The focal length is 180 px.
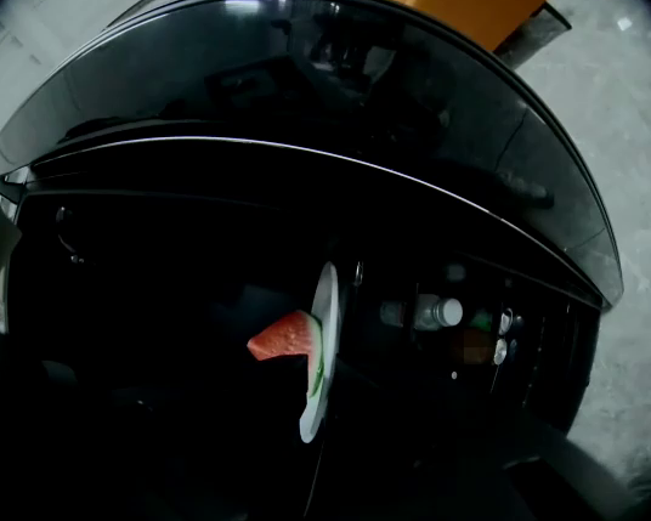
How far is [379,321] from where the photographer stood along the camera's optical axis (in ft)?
1.250

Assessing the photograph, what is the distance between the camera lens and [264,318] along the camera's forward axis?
0.354 metres

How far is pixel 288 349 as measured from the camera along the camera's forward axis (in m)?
0.151

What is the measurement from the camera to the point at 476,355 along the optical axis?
11.54 inches

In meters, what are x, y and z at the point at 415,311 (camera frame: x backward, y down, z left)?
(-0.267, 0.080, -0.143)

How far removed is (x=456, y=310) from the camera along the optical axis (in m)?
0.218

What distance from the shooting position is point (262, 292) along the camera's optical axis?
1.177 ft

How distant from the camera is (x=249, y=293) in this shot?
1.164 ft

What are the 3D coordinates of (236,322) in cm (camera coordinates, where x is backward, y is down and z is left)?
(-34.5, 12.8, 18.4)

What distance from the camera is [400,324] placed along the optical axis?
311 millimetres

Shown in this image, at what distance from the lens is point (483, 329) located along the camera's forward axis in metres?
0.304
